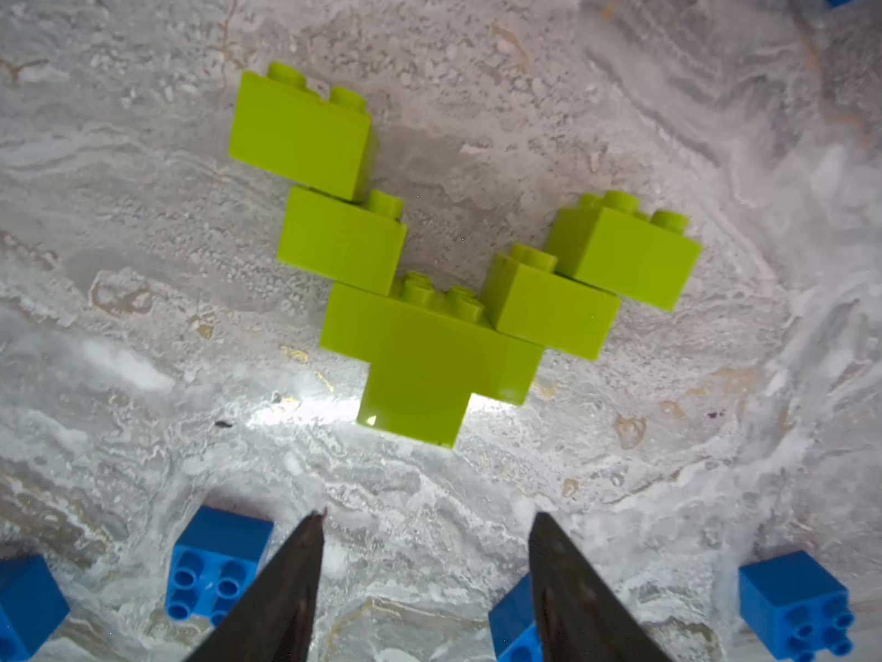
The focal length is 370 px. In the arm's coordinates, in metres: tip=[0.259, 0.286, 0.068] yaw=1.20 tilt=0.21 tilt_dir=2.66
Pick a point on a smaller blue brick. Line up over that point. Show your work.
Smaller blue brick: pixel (514, 630)
Where the gripper would land: (420, 419)
Error right in the picture ≈ 0.042 m
Error up in the picture ≈ -0.089 m
Picture right, in the arm's axes = (cos(yaw), sin(yaw)) = (cos(1.20), sin(1.20)) = (0.362, 0.932)
Picture up, in the arm's axes = (-sin(yaw), cos(yaw)) = (-0.932, 0.362)
Move = error right * picture right + error up * picture up = 0.042 * (0.362, 0.932) + (-0.089) * (-0.932, 0.362) = (0.098, 0.007) m
New position = tip + move = (0.259, 0.286) + (0.098, 0.007) = (0.357, 0.293) m
Length of the move = sqrt(0.098^2 + 0.007^2) = 0.098 m
Lined up already (within 0.02 m)? 0.098 >= 0.02, so no
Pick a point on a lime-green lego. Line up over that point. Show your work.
Lime-green lego: pixel (301, 136)
Where the gripper would land: (420, 419)
Error right in the picture ≈ -0.030 m
Error up in the picture ≈ 0.092 m
Picture right, in the arm's axes = (cos(yaw), sin(yaw)) = (cos(1.20), sin(1.20)) = (0.362, 0.932)
Picture up, in the arm's axes = (-sin(yaw), cos(yaw)) = (-0.932, 0.362)
Move = error right * picture right + error up * picture up = -0.030 * (0.362, 0.932) + 0.092 * (-0.932, 0.362) = (-0.097, 0.005) m
New position = tip + move = (0.259, 0.286) + (-0.097, 0.005) = (0.162, 0.291) m
Length of the move = sqrt((-0.097)^2 + 0.005^2) = 0.097 m
Lined up already (within 0.02 m)? 0.097 >= 0.02, so no
